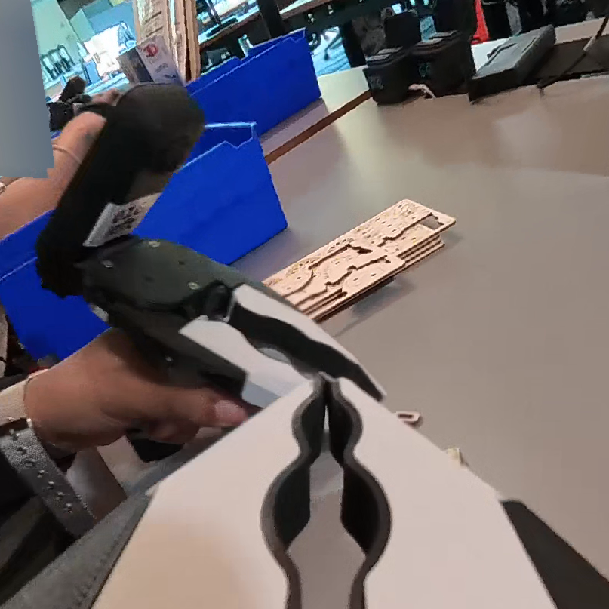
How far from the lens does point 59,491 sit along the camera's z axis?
352mm

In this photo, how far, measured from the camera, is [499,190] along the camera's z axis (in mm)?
516

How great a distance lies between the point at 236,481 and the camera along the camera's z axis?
95mm

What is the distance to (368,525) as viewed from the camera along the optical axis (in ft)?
0.315

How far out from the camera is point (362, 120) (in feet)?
2.989

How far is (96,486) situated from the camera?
399 millimetres

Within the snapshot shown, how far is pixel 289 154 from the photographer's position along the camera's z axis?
93.6 cm

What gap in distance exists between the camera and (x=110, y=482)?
395mm

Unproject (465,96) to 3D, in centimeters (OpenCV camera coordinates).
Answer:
(19.4, -23.3, 78.4)

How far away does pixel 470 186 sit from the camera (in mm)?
551
